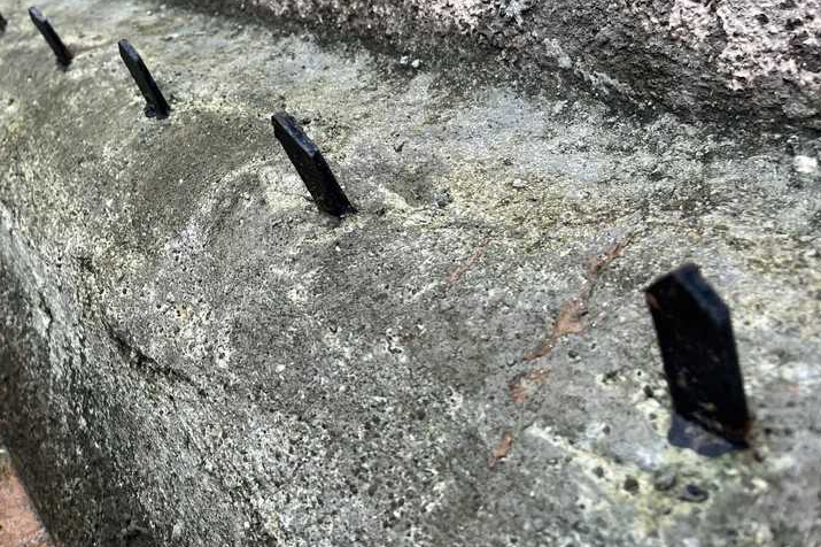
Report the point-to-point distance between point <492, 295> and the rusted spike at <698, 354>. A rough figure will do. About 64 mm, straight-line.
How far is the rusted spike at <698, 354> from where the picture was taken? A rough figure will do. 408 mm or so.
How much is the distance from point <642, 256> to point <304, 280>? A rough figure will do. Around 97 mm.
